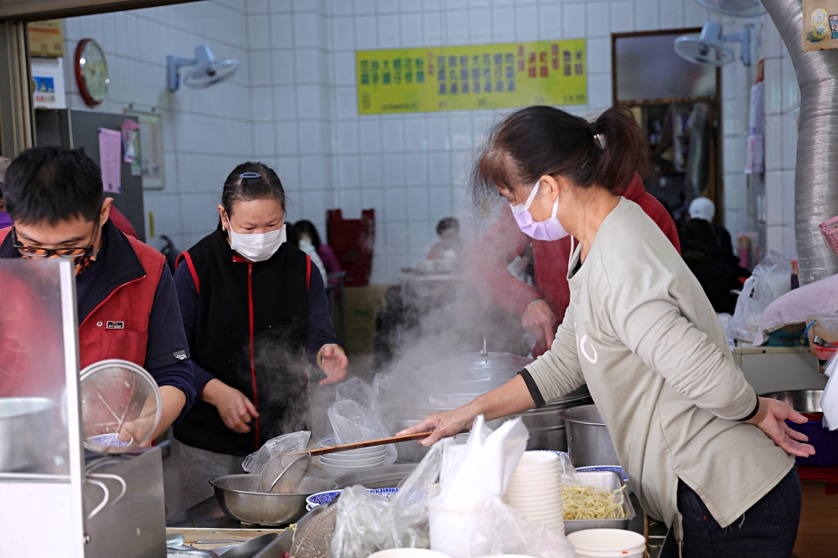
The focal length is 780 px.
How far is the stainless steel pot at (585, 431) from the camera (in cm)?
204.9
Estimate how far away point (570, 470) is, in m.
1.781
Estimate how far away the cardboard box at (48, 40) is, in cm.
459.8
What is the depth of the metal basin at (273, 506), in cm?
175.8
